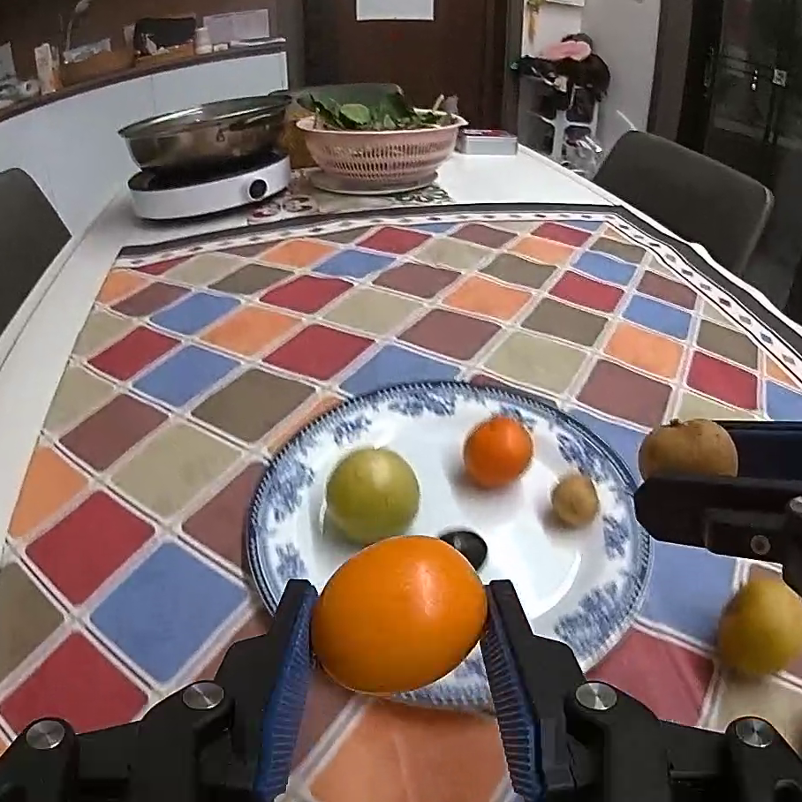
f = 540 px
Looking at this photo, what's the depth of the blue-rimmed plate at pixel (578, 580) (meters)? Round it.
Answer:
Around 0.26 meters.
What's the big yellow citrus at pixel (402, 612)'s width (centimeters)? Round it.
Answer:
I'd put it at 4 centimeters.
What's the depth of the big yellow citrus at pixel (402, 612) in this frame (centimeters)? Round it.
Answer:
Close to 10 centimeters.
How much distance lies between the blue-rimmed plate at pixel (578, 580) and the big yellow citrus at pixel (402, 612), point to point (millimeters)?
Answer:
Straight line: 190 millimeters.
